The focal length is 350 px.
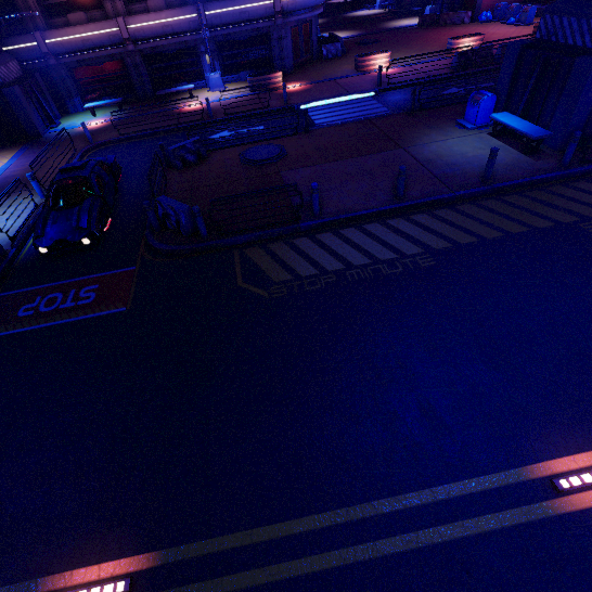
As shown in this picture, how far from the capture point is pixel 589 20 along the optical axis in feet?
35.7

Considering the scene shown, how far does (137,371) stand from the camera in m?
7.56

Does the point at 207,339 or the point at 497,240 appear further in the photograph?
the point at 497,240

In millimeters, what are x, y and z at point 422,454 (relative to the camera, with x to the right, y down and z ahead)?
(2062, 2607, 5889)

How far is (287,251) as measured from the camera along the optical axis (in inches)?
399

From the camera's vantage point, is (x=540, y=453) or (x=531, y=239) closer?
(x=540, y=453)

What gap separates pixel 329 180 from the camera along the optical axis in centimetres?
1257

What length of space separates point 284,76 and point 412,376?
24748 millimetres

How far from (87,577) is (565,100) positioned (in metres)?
17.2

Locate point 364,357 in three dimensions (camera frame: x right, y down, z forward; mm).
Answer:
(1411, 1264, 7320)

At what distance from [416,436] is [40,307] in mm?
10002

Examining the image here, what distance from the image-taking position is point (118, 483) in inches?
234

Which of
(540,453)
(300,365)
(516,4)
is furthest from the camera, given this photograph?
(516,4)

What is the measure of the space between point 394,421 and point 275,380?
7.71 feet

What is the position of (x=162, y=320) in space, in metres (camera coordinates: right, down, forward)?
(-3.39, 0.61, 8.60)

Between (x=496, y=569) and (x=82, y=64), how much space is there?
102ft

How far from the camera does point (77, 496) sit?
5.84 metres

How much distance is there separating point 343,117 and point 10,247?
51.2ft

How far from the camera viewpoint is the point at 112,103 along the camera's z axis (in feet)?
78.6

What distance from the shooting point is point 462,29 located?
94.7 feet

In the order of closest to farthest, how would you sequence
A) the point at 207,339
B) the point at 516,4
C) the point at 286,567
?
the point at 286,567 < the point at 207,339 < the point at 516,4

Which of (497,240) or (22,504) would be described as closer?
(22,504)

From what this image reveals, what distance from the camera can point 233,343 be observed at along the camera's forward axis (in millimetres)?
7887
